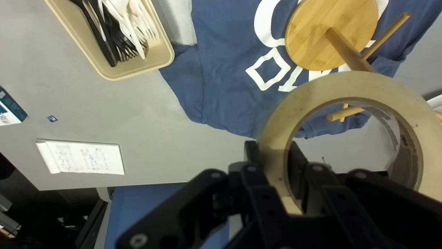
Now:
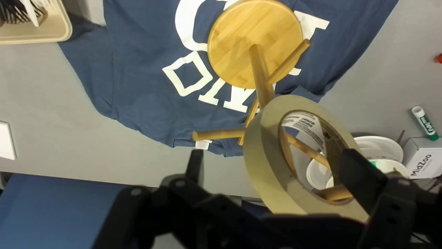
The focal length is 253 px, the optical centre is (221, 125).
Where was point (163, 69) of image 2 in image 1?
[246, 70]
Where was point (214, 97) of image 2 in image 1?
[292, 84]
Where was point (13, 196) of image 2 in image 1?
[120, 207]
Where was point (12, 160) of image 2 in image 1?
[122, 175]
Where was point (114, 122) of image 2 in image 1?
[204, 126]
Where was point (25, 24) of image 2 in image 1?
[133, 59]
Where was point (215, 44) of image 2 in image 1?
[293, 37]
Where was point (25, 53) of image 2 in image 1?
[131, 83]
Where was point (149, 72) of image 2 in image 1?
[233, 75]
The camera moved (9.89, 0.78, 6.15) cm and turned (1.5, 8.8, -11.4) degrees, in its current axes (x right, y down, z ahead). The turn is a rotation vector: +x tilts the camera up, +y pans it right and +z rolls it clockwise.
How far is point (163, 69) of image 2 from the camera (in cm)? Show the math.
Match in image 1: (246, 70)
Lens distortion: small
Corrected for the turn = (246, 70) rotated by (-1.5, -8.8, 11.4) degrees = (217, 79)
Shift in x = 217 − 163 = 54 px
Pixels from centre = 217 − 221 = -4 px
Depth = (focal length × move right − pixels from centre × move ahead) / shift = (253 × 9.89 − (-4) × 6.15) / 54 = (2502.17 − (-24.6)) / 54 = 2526.77 / 54 = 46.8 cm
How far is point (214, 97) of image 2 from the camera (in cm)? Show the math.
Match in image 1: (292, 84)
Lens distortion: small
Corrected for the turn = (292, 84) rotated by (-1.5, -8.8, 11.4) degrees = (257, 102)
Shift in x = 257 − 214 = 43 px
Pixels from centre = 257 − 221 = 36 px
Depth = (focal length × move right − pixels from centre × move ahead) / shift = (253 × 9.89 − 36 × 6.15) / 43 = (2502.17 − 221.4) / 43 = 2280.77 / 43 = 53.0 cm
